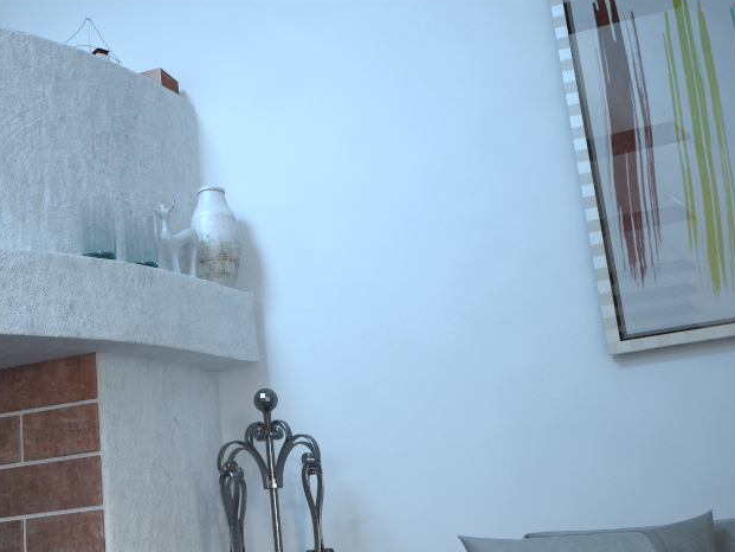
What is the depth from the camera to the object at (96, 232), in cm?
290.5
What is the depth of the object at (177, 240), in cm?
316.4
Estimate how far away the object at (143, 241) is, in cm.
303.4
